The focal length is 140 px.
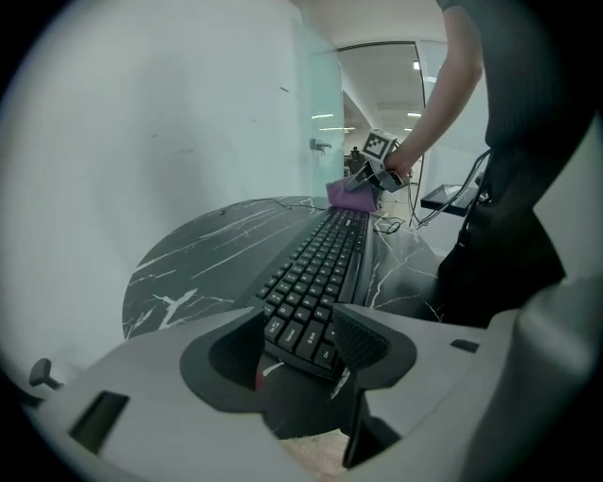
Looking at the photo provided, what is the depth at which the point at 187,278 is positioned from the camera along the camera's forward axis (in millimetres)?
223

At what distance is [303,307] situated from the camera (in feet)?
0.521

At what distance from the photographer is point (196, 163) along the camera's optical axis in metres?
0.463

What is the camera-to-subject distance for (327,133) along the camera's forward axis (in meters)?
0.913

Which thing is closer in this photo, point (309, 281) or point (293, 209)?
point (309, 281)

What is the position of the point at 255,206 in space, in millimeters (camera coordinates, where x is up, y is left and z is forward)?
(147, 197, 599)

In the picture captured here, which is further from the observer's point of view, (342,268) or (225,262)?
(225,262)

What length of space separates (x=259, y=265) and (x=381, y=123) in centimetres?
506.3

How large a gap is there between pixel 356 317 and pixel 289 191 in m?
1.000

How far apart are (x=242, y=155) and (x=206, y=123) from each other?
0.751ft

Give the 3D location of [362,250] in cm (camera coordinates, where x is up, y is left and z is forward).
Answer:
(-2.1, -11.7, 25.6)

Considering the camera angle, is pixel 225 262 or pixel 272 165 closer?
pixel 225 262

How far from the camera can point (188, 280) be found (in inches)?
8.66

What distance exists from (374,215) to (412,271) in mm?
283

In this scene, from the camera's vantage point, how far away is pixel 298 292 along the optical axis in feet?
0.579

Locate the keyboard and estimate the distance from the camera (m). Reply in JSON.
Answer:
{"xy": [321, 273], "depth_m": 0.204}

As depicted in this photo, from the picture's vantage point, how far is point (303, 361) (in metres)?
0.107

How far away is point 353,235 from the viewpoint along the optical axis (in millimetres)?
302
